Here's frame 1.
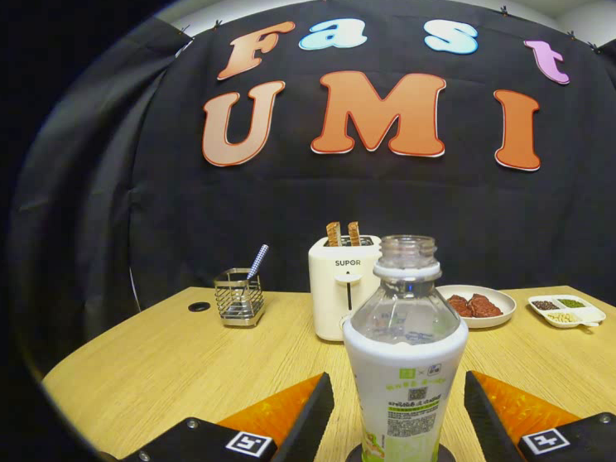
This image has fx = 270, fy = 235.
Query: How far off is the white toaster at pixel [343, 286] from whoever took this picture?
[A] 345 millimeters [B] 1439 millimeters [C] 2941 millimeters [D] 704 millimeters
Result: A
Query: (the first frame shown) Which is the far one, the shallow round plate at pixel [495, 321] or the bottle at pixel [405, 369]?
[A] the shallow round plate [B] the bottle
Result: A
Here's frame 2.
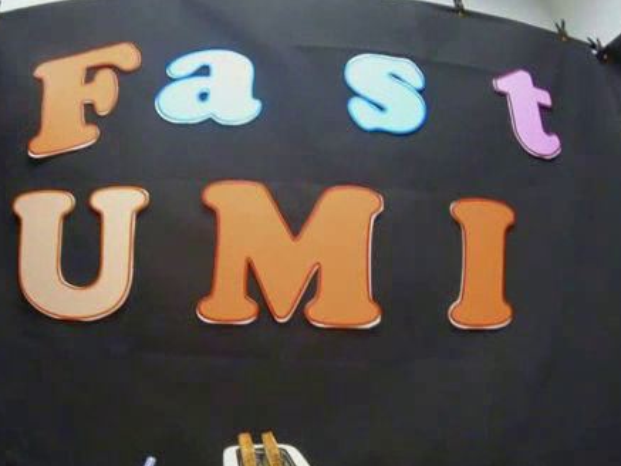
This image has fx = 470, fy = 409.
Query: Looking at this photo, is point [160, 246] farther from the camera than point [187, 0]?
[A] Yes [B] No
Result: B
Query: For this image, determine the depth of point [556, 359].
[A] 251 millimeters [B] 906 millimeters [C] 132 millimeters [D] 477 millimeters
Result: B
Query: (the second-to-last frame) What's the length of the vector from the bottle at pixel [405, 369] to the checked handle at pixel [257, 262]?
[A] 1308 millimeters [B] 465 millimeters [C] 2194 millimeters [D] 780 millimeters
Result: B
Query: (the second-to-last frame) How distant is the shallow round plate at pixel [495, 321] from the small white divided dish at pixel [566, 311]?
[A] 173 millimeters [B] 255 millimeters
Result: A
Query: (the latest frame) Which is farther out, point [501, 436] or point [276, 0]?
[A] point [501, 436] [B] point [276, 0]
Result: B
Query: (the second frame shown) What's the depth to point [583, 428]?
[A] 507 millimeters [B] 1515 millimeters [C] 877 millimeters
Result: C
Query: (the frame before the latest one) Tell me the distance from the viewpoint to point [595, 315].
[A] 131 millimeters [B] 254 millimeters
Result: B
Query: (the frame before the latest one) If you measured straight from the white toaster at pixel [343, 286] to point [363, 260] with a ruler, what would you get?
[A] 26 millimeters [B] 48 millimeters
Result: B
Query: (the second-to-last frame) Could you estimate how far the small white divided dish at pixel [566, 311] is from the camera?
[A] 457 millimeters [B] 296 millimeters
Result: B
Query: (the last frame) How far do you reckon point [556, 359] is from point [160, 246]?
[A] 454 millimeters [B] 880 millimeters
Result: B
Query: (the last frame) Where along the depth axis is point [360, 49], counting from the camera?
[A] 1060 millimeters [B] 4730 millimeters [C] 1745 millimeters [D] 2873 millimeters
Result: A
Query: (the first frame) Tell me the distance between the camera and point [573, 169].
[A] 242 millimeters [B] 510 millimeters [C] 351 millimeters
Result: B
